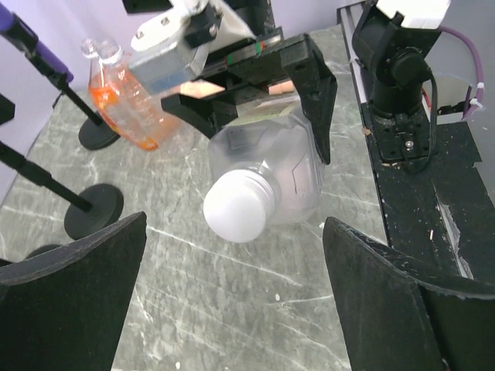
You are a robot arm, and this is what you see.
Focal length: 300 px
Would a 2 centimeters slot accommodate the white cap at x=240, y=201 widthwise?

No

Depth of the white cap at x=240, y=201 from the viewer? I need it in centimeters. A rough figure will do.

17 centimeters

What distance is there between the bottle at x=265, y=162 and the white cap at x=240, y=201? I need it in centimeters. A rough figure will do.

4 centimeters

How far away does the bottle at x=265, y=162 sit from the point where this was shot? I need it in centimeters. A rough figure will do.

19 centimeters

